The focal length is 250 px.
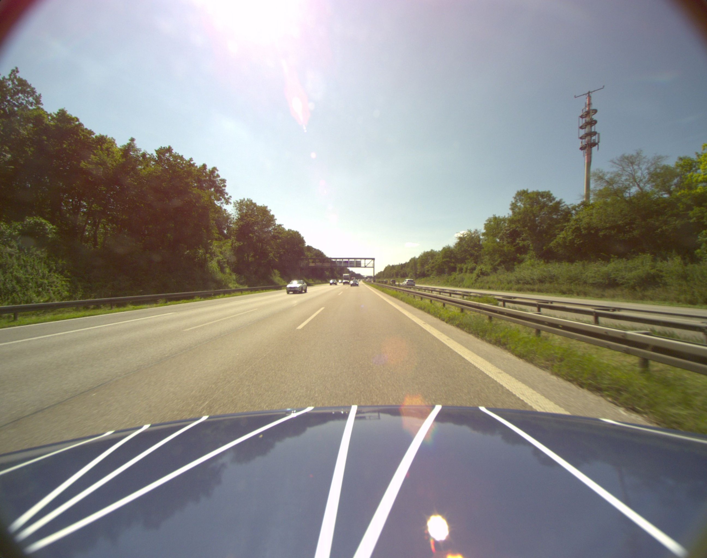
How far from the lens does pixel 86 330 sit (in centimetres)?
917

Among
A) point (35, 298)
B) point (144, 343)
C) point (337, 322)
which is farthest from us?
point (35, 298)

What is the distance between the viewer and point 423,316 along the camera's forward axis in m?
10.7

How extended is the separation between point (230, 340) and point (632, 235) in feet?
131

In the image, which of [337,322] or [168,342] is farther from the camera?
[337,322]

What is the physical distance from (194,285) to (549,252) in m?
55.8

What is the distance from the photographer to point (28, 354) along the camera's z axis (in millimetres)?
6203

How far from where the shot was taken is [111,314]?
44.5 feet

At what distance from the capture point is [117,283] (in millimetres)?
18910

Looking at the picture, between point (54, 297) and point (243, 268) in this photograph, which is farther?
point (243, 268)

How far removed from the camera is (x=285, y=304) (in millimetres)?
16928

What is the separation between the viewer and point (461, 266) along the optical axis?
73166 millimetres

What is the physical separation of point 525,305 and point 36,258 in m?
27.6

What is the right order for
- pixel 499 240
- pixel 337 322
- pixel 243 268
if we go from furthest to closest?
pixel 499 240 → pixel 243 268 → pixel 337 322

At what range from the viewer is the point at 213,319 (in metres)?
11.1

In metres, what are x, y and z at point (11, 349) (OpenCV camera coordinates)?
(-9.22, 1.82, 6.67)

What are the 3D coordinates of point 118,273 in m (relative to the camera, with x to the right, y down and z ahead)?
(-19.09, -0.66, 20.05)

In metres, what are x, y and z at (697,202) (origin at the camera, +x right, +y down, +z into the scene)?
(31.88, -7.42, 23.08)

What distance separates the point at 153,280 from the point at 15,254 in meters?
8.28

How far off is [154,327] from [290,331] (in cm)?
560

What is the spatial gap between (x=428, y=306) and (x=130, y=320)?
13.9 meters

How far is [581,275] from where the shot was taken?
2902 cm

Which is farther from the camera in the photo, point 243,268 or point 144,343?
point 243,268
